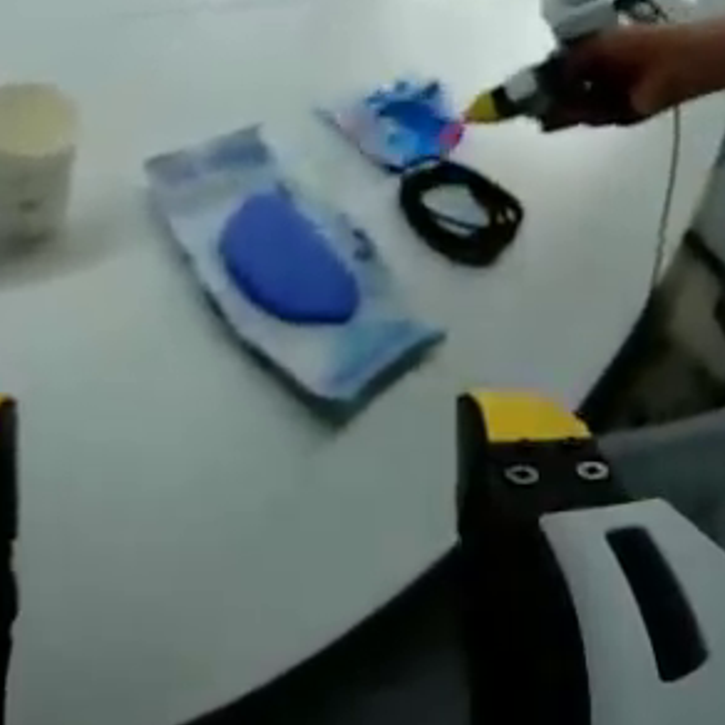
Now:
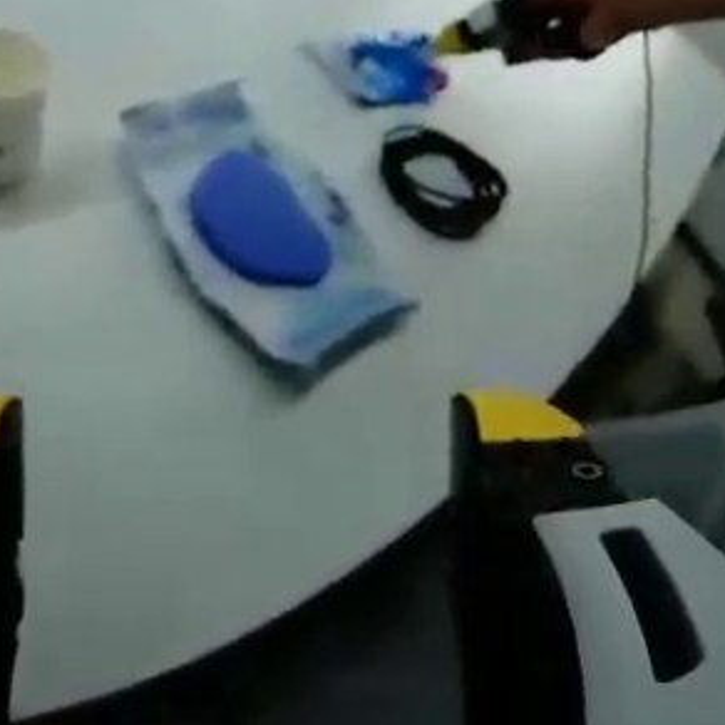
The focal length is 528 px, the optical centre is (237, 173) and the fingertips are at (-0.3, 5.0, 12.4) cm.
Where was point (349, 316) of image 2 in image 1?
[382, 350]
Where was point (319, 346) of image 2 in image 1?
[356, 381]
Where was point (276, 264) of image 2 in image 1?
[309, 303]
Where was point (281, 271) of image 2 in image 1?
[314, 310]
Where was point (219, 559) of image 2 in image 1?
[267, 594]
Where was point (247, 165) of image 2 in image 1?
[273, 208]
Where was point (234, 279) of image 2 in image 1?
[269, 320]
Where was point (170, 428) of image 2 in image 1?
[214, 469]
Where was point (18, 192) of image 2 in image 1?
[49, 243]
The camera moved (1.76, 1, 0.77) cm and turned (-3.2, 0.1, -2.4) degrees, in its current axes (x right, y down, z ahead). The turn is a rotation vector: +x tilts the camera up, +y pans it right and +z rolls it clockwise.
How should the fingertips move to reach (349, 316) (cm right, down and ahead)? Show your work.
Same point in image 1: (382, 350)
Lens distortion: too large to triangulate
Estimated depth: about 29.3 cm
Right of the camera: about 6.5 cm
Down from the camera: about 8.3 cm
Offset = (right, down, depth) - fingertips = (6.5, 8.3, 29.3) - (-0.3, 5.0, 12.4) = (6.8, 3.3, 16.9) cm
Between the fingers? no
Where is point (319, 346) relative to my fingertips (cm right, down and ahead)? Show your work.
Same point in image 1: (356, 381)
Lens distortion: too large to triangulate
Estimated depth: about 26.9 cm
Right of the camera: about 4.4 cm
Down from the camera: about 9.2 cm
Offset = (right, down, depth) - fingertips = (4.4, 9.2, 26.9) - (-0.3, 5.0, 12.4) = (4.7, 4.2, 14.5) cm
Between the fingers? no
